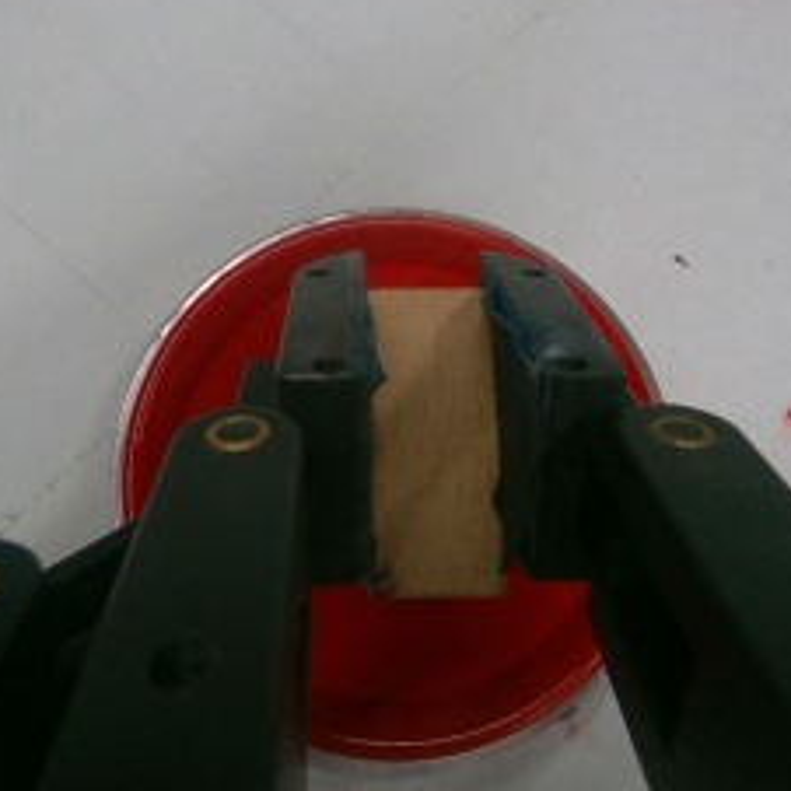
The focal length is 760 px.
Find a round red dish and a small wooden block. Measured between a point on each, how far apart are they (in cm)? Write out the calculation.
Round red dish: at (439, 677), depth ~ 10.1 cm
Small wooden block: at (435, 456), depth ~ 9.3 cm
Offset across the image ~ 3.0 cm
Depth offset = 10.1 - 9.3 = 0.8 cm
Distance = sqrt(offset across the image**2 + depth offset**2) = sqrt(3.0**2 + 0.8**2) = 3.1 cm
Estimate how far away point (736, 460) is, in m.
0.070
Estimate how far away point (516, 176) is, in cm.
13.4
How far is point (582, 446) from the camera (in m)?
0.079
